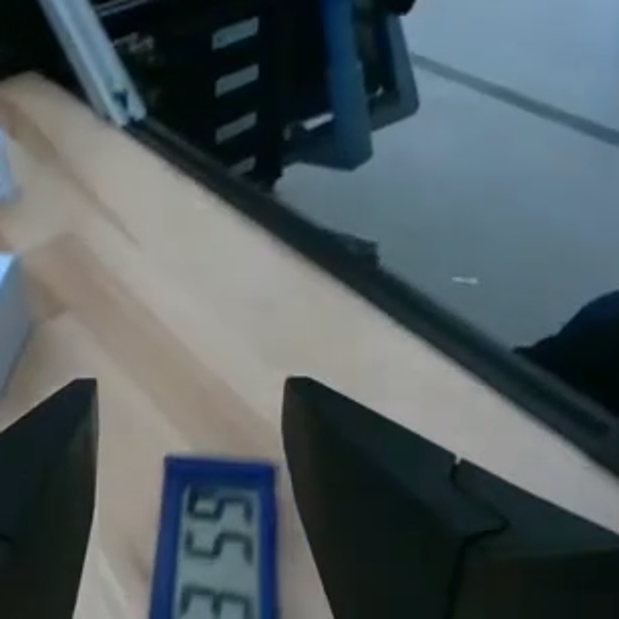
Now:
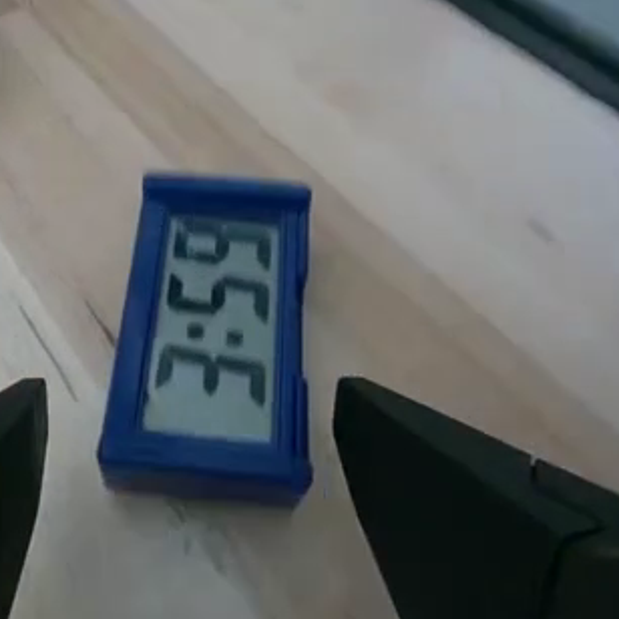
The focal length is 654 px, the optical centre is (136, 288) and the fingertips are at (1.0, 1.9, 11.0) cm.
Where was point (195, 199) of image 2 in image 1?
[201, 473]
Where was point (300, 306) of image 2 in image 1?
[273, 551]
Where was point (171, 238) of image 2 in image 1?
[185, 501]
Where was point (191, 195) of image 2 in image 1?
[198, 470]
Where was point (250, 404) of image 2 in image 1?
out of view
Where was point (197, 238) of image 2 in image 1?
[203, 501]
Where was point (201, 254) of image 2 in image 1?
[206, 514]
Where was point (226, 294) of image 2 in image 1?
[223, 544]
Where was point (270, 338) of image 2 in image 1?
[254, 577]
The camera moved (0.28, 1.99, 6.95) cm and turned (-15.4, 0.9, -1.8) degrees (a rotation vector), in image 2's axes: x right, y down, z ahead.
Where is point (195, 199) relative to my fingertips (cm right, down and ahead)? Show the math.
In image 1: (201, 473)
Lens distortion: small
Without the rotation = (201, 473) rotated by (15.4, -0.9, 1.8) degrees = (185, 294)
Shift in y = 294 − 199 = 95 px
Pixels from centre = 294 − 288 = 6 px
Depth = (focal length × move down − pixels from centre × move ahead) ÷ shift = (654 × 1.99 − 6 × 6.95) ÷ 95 = (1301.46 − 41.7) ÷ 95 = 1259.76 ÷ 95 = 13.3 cm
Right of the camera = (x − centre x) × depth ÷ focal length = (195 − 136) × 13.3 ÷ 654 = 1.2 cm
Down from the camera = (y − centre y) × depth ÷ focal length = (199 − 288) × 13.3 ÷ 654 = -1.8 cm
Offset = (right, down, depth) − fingertips = (1.2, -1.8, 13.3) − (1.0, 1.9, 11.0) = (0.2, -3.7, 2.3) cm
Would closing now pinch that exact spot? no
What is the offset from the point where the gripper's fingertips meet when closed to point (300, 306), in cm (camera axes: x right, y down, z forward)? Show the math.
In image 1: (273, 551)
Lens distortion: small
Without the rotation = (273, 551) rotated by (15.4, -0.9, 1.8) degrees = (248, 366)
Shift in y = 366 − 306 = 60 px
Pixels from centre = 366 − 288 = 78 px
Depth = (focal length × move down − pixels from centre × move ahead) ÷ shift = (654 × 1.99 − 78 × 6.95) ÷ 60 = (1301.46 − 542.1) ÷ 60 = 759.36 ÷ 60 = 12.7 cm
Right of the camera = (x − centre x) × depth ÷ focal length = (300 − 136) × 12.7 ÷ 654 = 3.2 cm
Down from the camera = (y − centre y) × depth ÷ focal length = (306 − 288) × 12.7 ÷ 654 = 0.3 cm
Offset = (right, down, depth) − fingertips = (3.2, 0.3, 12.7) − (1.0, 1.9, 11.0) = (2.2, -1.6, 1.7) cm
Would closing now pinch that exact spot? no
